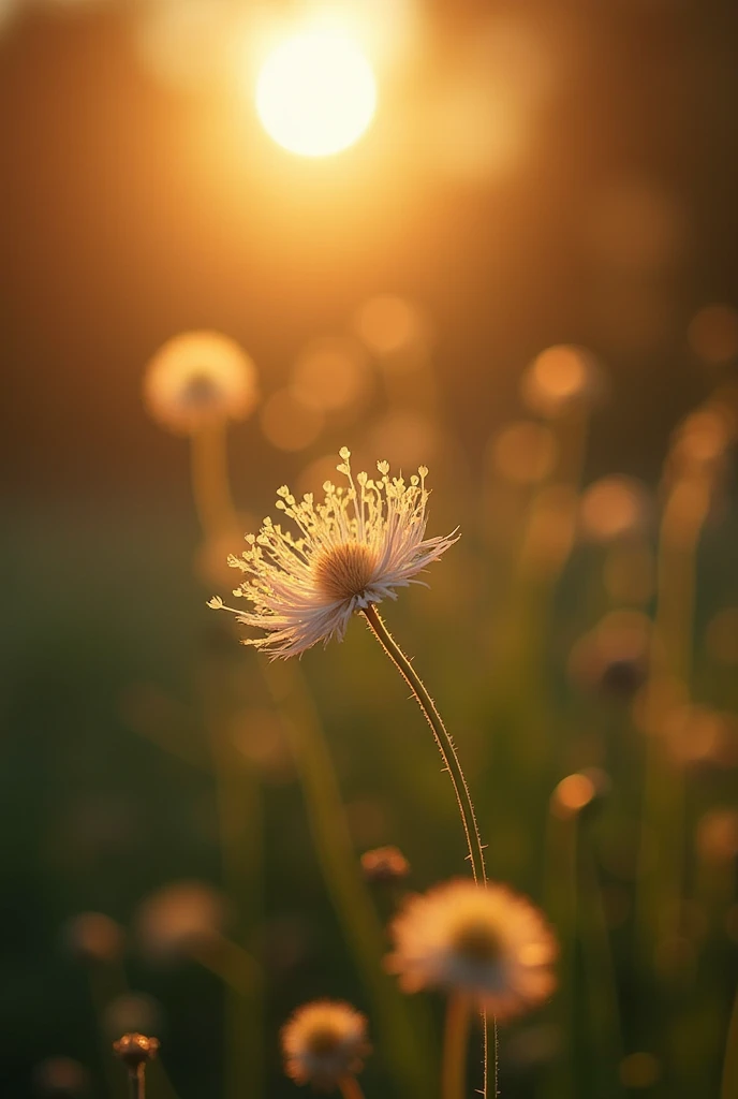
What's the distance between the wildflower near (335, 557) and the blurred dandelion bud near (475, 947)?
Around 76 millimetres, point to point.

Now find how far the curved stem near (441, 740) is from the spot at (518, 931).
About 31 millimetres.

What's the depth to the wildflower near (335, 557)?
I'd say 294 millimetres.

